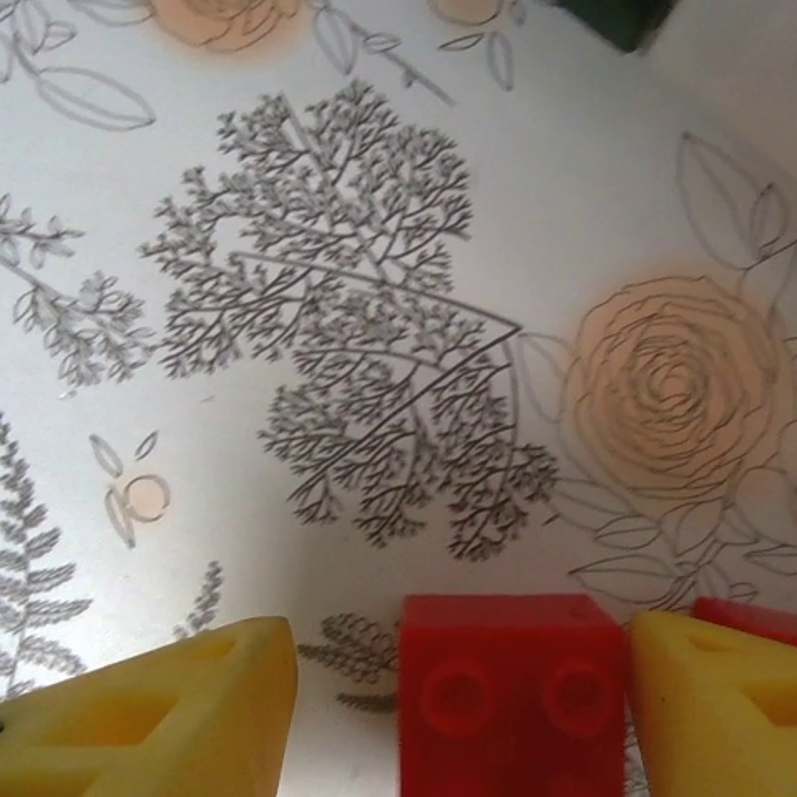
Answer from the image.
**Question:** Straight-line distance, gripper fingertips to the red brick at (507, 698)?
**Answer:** My estimate: 0.4 in.

